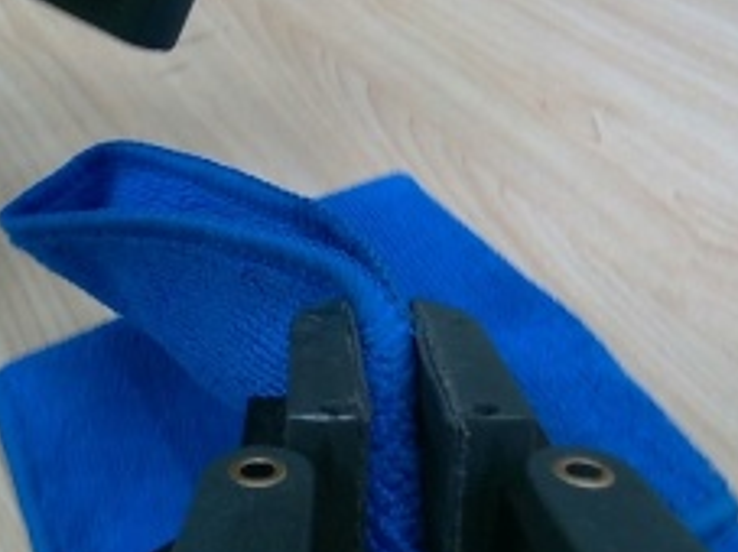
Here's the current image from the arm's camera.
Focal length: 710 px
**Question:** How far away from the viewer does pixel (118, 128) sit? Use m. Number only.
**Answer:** 0.293

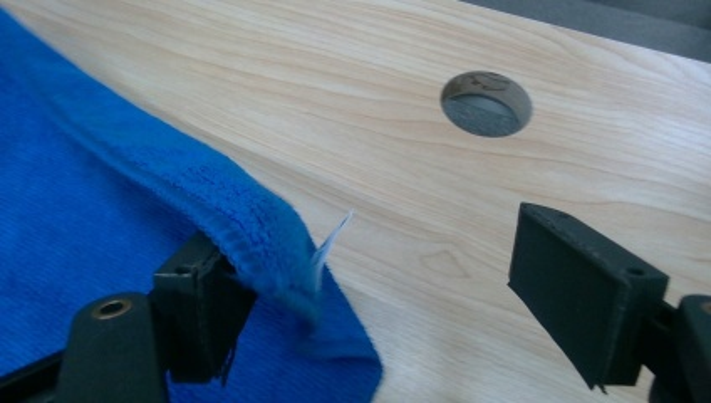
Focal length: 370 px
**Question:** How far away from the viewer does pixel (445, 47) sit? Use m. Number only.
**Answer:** 0.225

